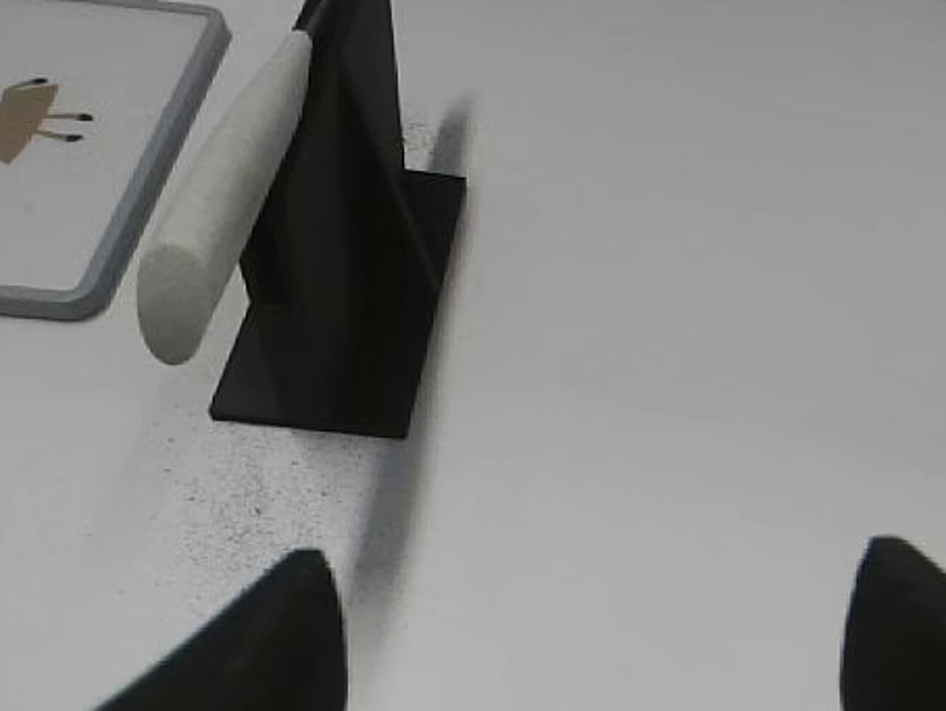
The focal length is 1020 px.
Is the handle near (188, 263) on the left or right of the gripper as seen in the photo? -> Left.
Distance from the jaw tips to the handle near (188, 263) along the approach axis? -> 6.0in.
